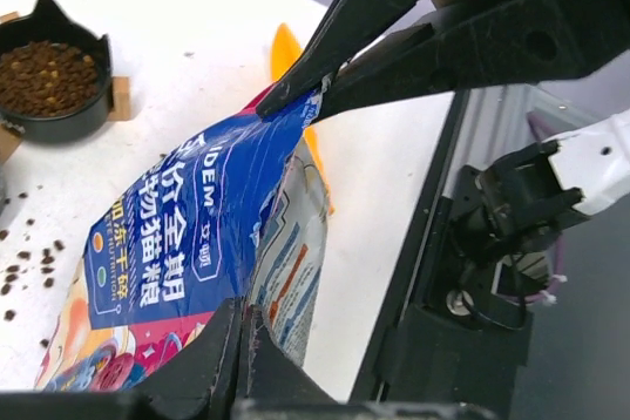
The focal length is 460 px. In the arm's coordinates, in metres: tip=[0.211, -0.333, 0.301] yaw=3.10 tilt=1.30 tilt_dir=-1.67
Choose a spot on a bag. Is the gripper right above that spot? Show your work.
Bag: pixel (185, 214)
Spot straight below the gripper: (192, 405)
Error right in the image ~ -0.021 m
Error up in the image ~ 0.048 m
Image right, in the arm's axes = (cos(yaw), sin(yaw)) = (cos(3.10), sin(3.10)) = (-0.999, 0.042)
Image up, in the arm's axes = (-sin(yaw), cos(yaw)) = (-0.042, -0.999)
Move = error right * image right + error up * image up = -0.021 * (-0.999, 0.042) + 0.048 * (-0.042, -0.999) = (0.019, -0.049) m
Target = tip + move = (0.211, -0.333) + (0.019, -0.049) = (0.230, -0.382) m
Length of the move = sqrt(0.019**2 + (-0.049)**2) = 0.053 m
Lined up (within 0.02 m)? 0.053 >= 0.02, so no
